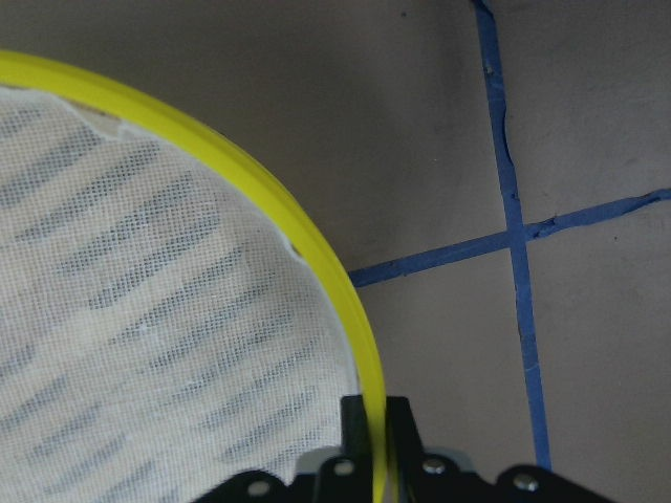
Input: Find the depth of point (36, 63). Report lengths in cm.
Output: around 11.2 cm
Input: Find the depth of point (563, 393). Report lengths in cm.
Output: around 30.4 cm
Input: Find the depth of point (379, 88). Report lengths in cm.
Output: around 24.5 cm
Input: Find the depth of point (506, 215). Report lengths in cm.
Output: around 27.2 cm
Input: Find the depth of point (83, 340). Report lengths in cm.
Output: around 16.6 cm
Input: Find the depth of point (196, 316). Report lengths in cm.
Output: around 16.7 cm
Input: Camera distance of point (462, 403) in cm?
Output: around 29.2 cm
